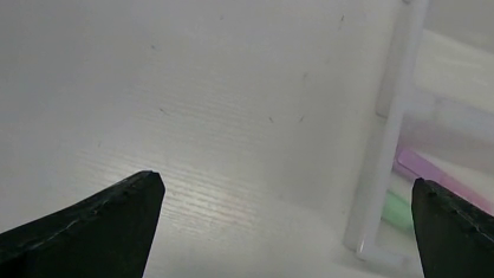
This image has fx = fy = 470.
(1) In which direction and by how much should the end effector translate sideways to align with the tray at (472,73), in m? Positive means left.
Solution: -0.17
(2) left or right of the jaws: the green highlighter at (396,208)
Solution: right
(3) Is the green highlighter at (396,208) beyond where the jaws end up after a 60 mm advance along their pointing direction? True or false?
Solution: True.
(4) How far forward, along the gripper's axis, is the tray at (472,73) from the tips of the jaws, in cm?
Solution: 25
